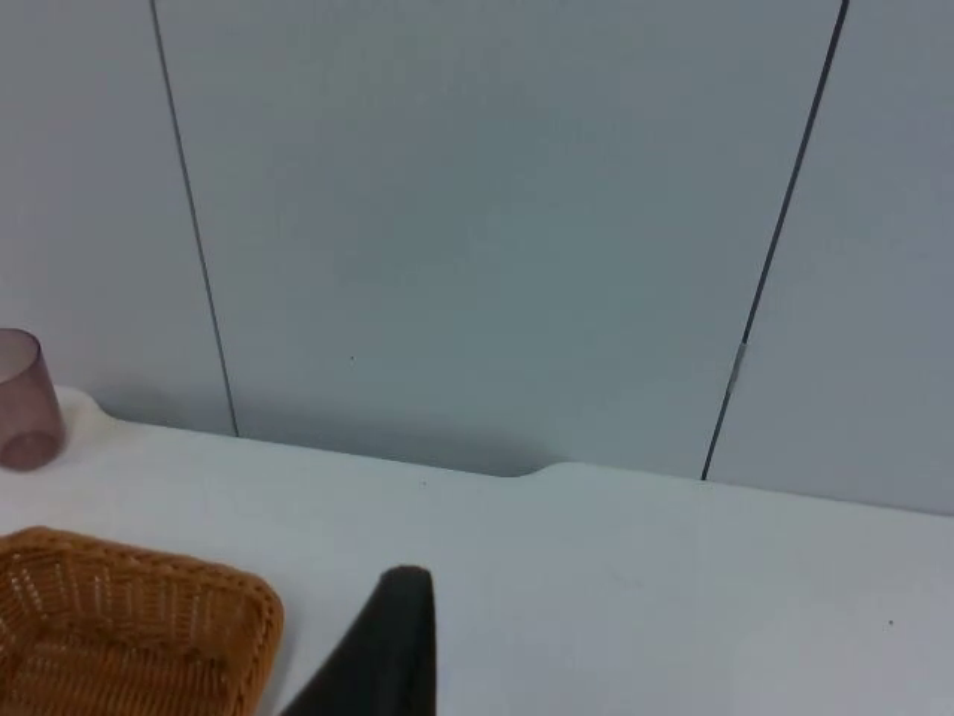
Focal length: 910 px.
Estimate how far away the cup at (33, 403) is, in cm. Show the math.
Real span ~ 10.7 cm
Edges: (33, 336), (33, 469)
Span in pixels = 469 - 336 = 133 px
Depth = focal length * real span / span in pixels = 910 * 10.7 / 133 = 73.2 cm
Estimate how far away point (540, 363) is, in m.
0.69
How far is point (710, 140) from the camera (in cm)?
55.0
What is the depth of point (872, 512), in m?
0.74
